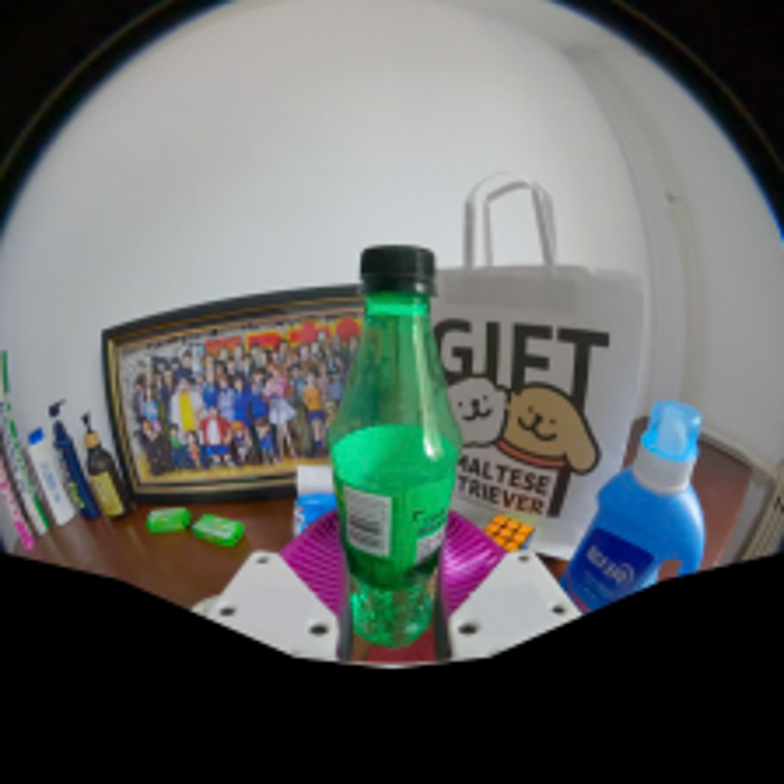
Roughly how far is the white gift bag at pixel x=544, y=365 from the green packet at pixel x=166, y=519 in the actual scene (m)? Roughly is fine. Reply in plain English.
The Euclidean distance from the white gift bag at pixel x=544, y=365 to the green packet at pixel x=166, y=519 measures 0.60m.
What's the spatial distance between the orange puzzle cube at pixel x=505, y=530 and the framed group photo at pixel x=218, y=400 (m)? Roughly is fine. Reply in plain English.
The distance separating the orange puzzle cube at pixel x=505, y=530 and the framed group photo at pixel x=218, y=400 is roughly 0.48m.
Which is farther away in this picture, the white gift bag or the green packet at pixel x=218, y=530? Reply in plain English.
Seen from the camera, of the white gift bag and the green packet at pixel x=218, y=530 the further one is the green packet.
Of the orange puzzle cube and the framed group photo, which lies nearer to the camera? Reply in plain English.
Checking the orange puzzle cube against the framed group photo, the one with less depth is the orange puzzle cube.
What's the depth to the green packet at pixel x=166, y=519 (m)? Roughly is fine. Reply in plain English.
The z-distance from the camera to the green packet at pixel x=166, y=519 is 0.37m.
